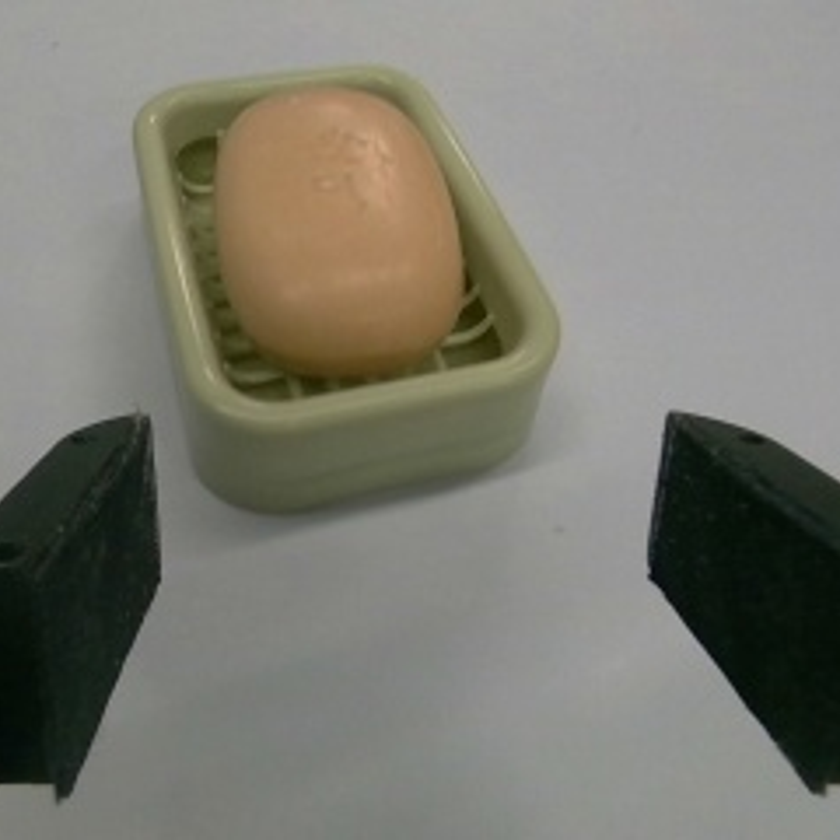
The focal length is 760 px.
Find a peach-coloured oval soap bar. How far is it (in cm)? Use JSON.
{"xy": [337, 232], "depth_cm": 16.2}
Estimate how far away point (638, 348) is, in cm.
20.4
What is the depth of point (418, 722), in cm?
14.7
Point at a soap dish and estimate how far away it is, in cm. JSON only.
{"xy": [302, 442], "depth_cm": 15.3}
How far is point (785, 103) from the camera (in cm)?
27.5
